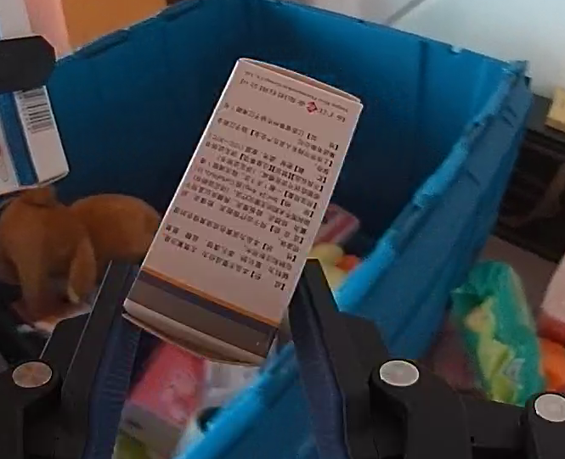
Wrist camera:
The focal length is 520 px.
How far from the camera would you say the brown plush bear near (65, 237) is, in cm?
44.7 cm
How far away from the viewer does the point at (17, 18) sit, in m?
0.164 m
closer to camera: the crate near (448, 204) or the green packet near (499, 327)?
the crate
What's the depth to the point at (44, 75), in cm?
16.6 cm
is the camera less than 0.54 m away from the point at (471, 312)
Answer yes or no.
yes
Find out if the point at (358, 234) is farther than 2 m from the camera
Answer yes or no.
no
